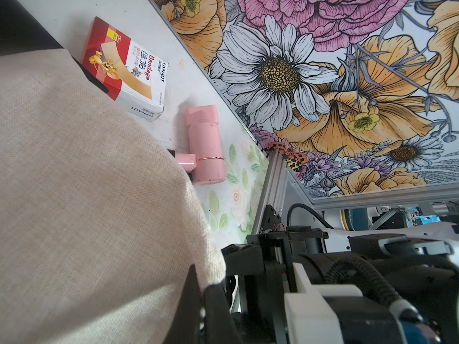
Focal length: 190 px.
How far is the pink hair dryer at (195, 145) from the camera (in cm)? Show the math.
Physical size: about 15.9 cm
Opposite edges: (190, 108), (201, 184)
Apparent size = sqrt((201 - 190)^2 + (184 - 108)^2) = 77 px
Depth = focal length * physical size / apparent size = 190 * 15.9 / 77 = 39.2 cm
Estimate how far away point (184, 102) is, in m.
0.45
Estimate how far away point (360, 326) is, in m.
0.09
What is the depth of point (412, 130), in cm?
48.4
